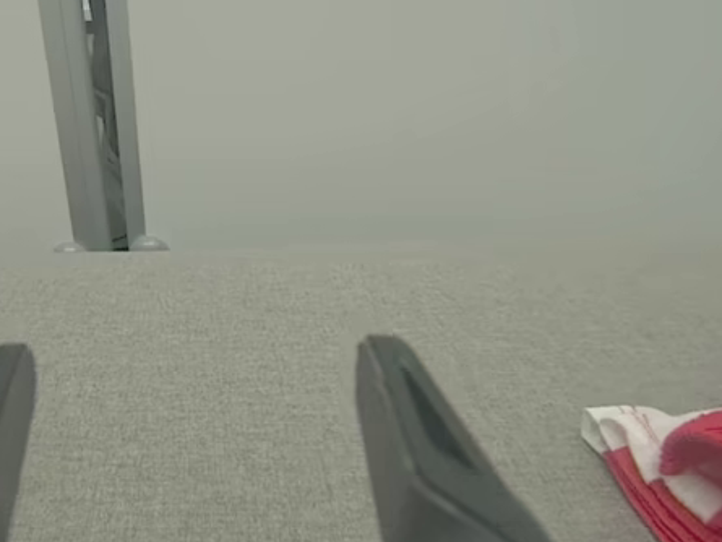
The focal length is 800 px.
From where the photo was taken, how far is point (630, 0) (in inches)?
27.76

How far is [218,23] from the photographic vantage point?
66.5 centimetres

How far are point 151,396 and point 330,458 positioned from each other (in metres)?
0.076

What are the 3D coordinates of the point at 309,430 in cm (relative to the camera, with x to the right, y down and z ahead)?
(-2.0, 6.0, 29.9)

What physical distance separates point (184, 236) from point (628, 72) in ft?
1.336

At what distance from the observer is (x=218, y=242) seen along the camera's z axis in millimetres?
759

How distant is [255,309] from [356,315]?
0.047 m

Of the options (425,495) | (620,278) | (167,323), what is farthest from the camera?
(620,278)

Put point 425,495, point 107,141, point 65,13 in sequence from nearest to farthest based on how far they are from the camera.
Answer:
point 425,495, point 65,13, point 107,141

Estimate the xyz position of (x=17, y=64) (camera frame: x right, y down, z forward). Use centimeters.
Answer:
(-29.2, -17.9, 64.7)

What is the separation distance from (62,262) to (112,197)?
32.7 centimetres

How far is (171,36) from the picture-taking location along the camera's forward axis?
664mm

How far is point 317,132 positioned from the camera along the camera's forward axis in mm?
721

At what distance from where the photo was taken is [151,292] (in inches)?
15.39

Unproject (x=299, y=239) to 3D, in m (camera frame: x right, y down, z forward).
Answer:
(-0.060, -0.030, 0.769)

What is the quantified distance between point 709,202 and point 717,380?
485mm

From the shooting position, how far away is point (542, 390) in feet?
1.116

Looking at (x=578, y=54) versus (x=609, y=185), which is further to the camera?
(x=609, y=185)

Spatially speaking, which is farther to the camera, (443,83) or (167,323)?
(443,83)

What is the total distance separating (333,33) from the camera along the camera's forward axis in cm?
68.2

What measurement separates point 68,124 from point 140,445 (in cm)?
48.1

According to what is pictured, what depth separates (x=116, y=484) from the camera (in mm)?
261
